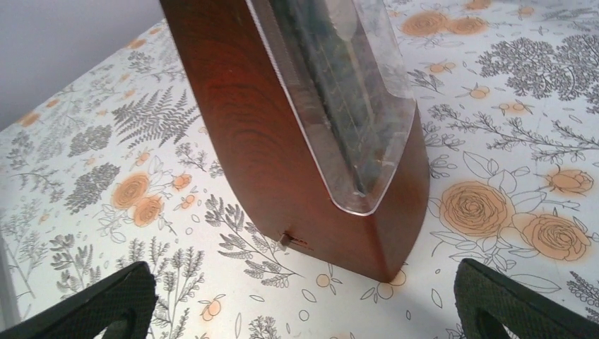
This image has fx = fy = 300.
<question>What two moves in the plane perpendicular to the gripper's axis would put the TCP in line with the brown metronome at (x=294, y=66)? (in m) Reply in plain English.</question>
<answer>Aligning the claw with the brown metronome at (x=294, y=66) in the tool frame takes 0.005 meters left and 0.060 meters up.</answer>
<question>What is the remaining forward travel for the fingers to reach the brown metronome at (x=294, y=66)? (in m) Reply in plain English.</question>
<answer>The fingertips would draw level with the brown metronome at (x=294, y=66) after a forward move of 0.036 meters.</answer>
